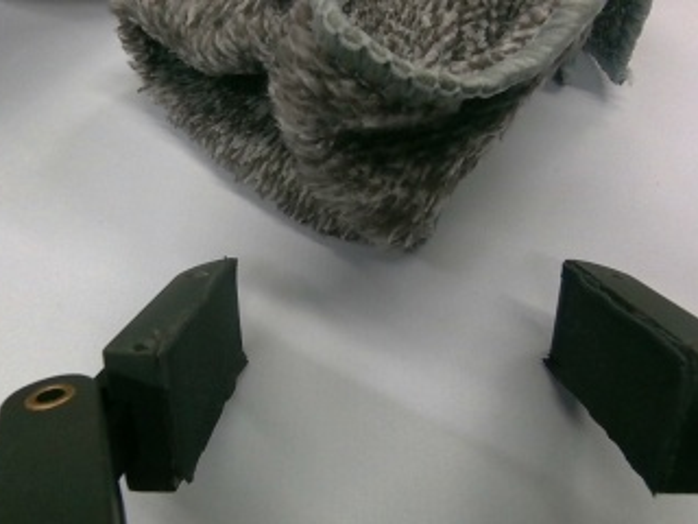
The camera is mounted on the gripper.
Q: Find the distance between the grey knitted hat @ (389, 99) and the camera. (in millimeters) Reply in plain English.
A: From the lens, the grey knitted hat @ (389, 99) is about 63 millimetres away.
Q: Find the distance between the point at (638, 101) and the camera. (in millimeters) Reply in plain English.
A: From the lens, the point at (638, 101) is about 146 millimetres away.
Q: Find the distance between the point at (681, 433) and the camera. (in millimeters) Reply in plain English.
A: From the lens, the point at (681, 433) is about 64 millimetres away.
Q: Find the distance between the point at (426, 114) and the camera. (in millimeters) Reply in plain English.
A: From the lens, the point at (426, 114) is about 66 millimetres away.
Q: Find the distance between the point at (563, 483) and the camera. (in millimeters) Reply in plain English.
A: From the lens, the point at (563, 483) is about 96 millimetres away.
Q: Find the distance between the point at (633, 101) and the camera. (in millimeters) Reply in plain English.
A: From the lens, the point at (633, 101) is about 147 millimetres away.
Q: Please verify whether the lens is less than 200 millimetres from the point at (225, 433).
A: Yes
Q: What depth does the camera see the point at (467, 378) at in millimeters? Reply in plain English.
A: The photo places the point at (467, 378) at a depth of 107 millimetres.
